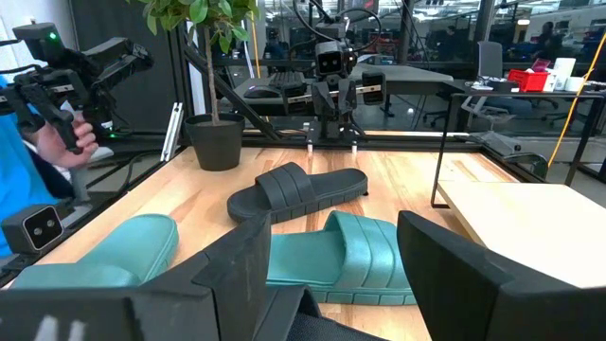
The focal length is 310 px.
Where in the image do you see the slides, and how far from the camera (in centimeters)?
(298,189), 45.0 centimeters

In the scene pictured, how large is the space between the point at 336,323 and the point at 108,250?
0.261 meters

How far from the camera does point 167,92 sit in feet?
2.524

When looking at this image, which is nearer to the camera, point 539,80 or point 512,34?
point 539,80

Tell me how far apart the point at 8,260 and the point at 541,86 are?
288.4 cm

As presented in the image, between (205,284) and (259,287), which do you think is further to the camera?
(259,287)

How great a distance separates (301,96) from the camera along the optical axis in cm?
60.0

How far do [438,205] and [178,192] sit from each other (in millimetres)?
442

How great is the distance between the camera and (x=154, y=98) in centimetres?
79.9

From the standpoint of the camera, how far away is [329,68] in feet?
1.822

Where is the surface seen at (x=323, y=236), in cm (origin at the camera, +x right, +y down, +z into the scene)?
(1.6, 7.8, 36.7)

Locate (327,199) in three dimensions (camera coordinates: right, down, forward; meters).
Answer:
(0.027, 0.045, 0.481)

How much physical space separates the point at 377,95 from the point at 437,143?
0.324 m

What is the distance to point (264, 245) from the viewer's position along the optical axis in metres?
0.092

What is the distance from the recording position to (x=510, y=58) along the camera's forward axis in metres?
3.517

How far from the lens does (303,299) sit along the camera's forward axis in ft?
0.919

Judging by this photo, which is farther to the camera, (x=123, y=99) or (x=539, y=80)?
(x=539, y=80)

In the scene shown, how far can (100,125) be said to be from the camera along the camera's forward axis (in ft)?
2.587
